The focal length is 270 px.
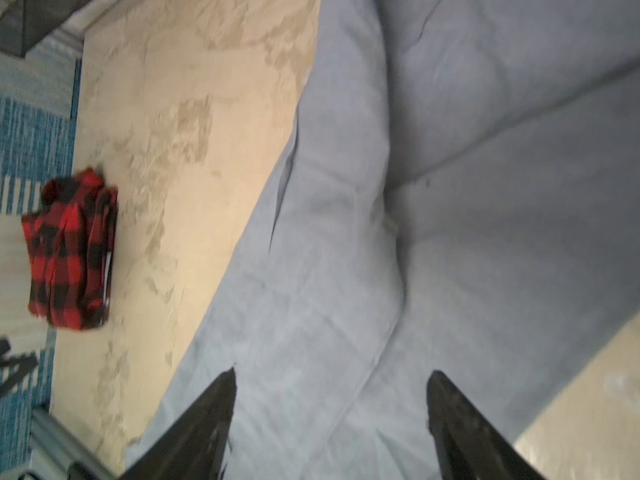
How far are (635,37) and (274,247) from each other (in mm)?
270

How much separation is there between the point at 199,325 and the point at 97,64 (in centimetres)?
53.1

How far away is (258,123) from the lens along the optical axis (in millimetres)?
285

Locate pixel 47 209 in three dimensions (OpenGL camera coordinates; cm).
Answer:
(-47.3, 5.0, -48.7)

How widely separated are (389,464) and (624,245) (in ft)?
0.619

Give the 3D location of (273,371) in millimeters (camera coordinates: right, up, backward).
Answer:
(-42, -112, -250)

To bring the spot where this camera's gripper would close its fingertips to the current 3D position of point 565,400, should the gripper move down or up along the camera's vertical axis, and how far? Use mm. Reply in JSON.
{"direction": "down", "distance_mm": 35}

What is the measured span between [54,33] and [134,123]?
0.394 metres

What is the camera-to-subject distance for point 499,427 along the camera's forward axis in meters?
0.161

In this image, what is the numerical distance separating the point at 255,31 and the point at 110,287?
40.4 cm

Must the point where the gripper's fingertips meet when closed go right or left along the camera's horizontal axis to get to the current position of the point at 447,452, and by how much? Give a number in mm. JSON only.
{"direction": "right", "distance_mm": 35}

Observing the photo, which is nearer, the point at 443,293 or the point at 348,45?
the point at 443,293

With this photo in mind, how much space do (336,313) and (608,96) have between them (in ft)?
0.687

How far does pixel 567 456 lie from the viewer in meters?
0.145

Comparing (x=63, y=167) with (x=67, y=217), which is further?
(x=63, y=167)

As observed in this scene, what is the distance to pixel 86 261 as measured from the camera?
0.422m

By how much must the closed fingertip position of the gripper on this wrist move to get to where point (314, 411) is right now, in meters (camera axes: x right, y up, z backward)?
(-0.007, -0.083, -0.128)

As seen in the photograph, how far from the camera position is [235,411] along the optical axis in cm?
26.8

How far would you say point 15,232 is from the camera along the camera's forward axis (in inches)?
21.80

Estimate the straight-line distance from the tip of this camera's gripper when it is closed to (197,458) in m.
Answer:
0.042

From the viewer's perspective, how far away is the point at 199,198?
0.330 m

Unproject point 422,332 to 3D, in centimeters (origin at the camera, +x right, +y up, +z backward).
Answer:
(7.1, -6.0, -18.5)

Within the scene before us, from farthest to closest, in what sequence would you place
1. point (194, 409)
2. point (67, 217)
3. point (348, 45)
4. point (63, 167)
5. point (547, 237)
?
1. point (63, 167)
2. point (67, 217)
3. point (348, 45)
4. point (547, 237)
5. point (194, 409)

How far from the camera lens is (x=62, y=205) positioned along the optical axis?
43.6cm

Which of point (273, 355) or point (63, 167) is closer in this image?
point (273, 355)

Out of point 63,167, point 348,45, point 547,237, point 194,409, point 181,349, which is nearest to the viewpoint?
point 194,409

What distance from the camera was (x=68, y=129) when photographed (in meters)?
0.616
